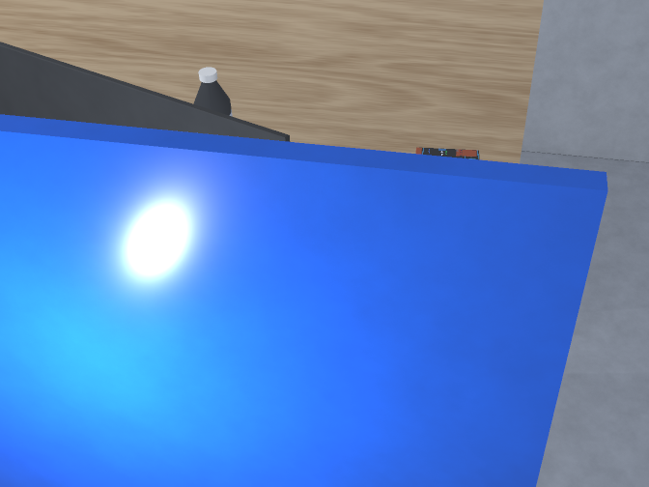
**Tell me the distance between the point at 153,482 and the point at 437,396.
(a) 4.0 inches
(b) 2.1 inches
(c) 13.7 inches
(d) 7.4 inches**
c

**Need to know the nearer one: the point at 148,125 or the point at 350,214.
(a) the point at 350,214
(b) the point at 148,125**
a

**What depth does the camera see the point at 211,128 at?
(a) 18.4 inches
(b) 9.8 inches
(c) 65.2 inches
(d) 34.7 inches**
d

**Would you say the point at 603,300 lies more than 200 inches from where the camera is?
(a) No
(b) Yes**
a

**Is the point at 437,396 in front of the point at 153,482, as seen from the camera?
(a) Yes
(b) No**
a

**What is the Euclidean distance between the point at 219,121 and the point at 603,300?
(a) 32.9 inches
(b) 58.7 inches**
b

